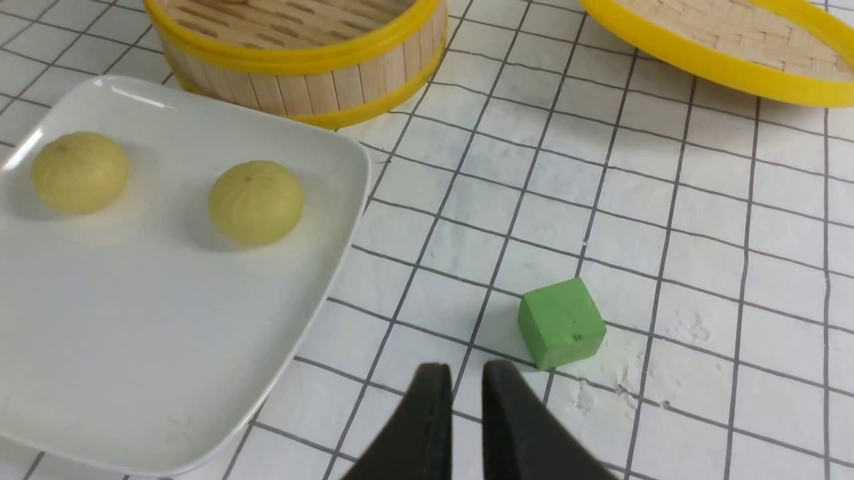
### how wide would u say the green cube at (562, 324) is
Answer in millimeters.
43 millimeters

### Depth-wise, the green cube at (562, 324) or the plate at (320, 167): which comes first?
the green cube

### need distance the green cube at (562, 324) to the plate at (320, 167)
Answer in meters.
0.19 meters

